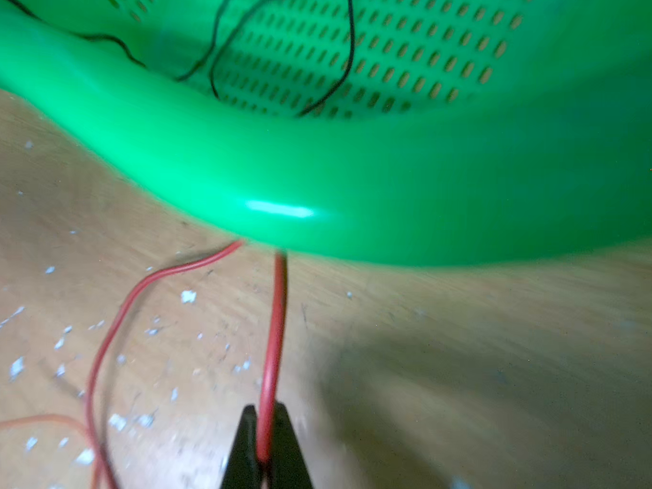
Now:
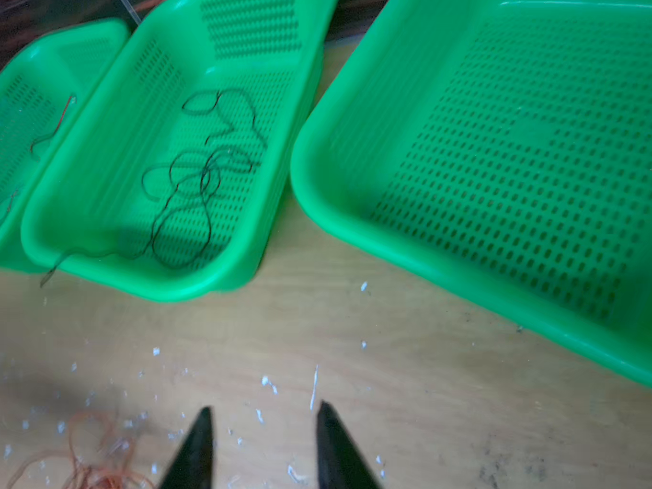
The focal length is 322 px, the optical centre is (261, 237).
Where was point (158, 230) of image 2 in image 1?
[228, 41]
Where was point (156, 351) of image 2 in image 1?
[189, 295]
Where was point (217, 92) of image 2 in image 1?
out of view
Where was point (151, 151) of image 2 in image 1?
out of view
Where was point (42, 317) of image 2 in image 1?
[20, 170]
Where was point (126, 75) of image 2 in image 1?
out of view
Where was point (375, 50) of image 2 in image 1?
out of view
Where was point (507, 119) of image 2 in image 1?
out of view
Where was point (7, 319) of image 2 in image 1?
out of view
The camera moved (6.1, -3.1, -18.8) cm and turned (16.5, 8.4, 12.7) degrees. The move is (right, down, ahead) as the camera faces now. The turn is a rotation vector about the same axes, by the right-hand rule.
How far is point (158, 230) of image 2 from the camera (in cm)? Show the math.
In image 1: (228, 41)
Lens distortion: small, but non-square pixels can throw off triangulation
Depth by eye ≈ 37.7 cm
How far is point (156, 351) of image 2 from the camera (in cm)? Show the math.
In image 1: (189, 295)
Lens distortion: small, but non-square pixels can throw off triangulation
Depth by eye ≈ 31.7 cm
